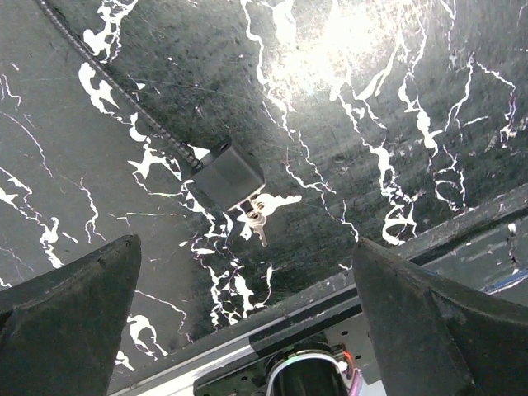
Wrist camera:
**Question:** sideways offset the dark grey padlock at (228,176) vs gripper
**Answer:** left by 1.1 cm

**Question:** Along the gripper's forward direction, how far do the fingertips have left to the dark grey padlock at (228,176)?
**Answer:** 6.4 cm

